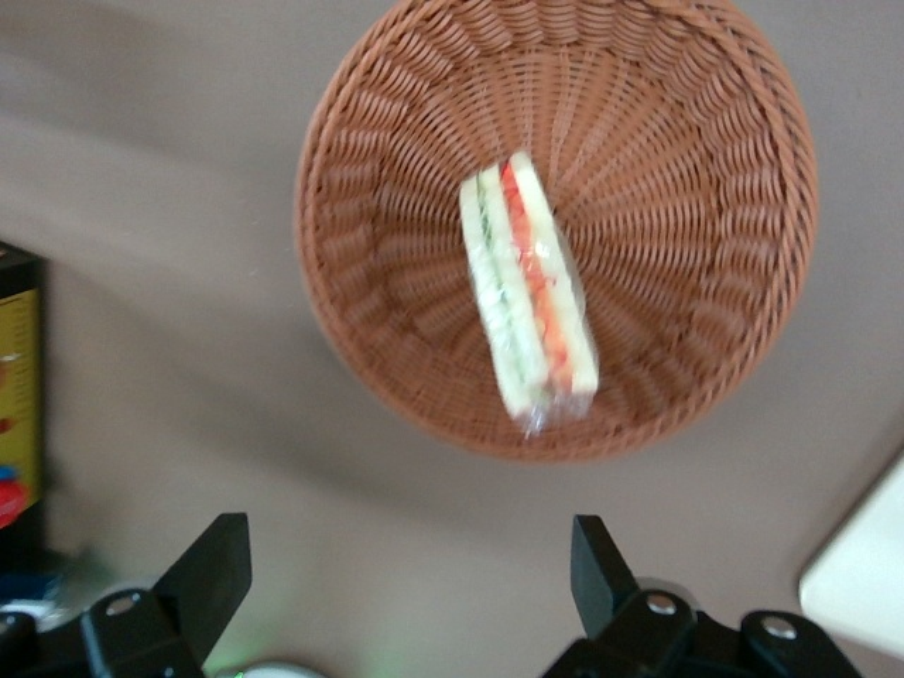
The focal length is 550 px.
If the robot picked up the cream tray at (860, 579) and set it down at the sandwich, would the object move farther from the camera or closer to the camera? Format: JSON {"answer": "closer"}
Alignment check: must the sandwich move left or right in the picture to be in line with the fixed gripper? Format: JSON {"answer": "left"}
If the gripper's fingertips can travel only 40 cm, is the round reddish-brown basket at (678, 170) within reach? Format: JSON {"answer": true}
gripper close to the cream tray at (860, 579): should it move right or left to line up? Format: JSON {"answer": "right"}
Toward the sandwich in the image: is the round reddish-brown basket at (678, 170) moved up or down? Format: JSON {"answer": "down"}
As the frame is displayed, does the cream tray at (860, 579) sit down or up from the round reddish-brown basket at (678, 170)? Format: JSON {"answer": "down"}
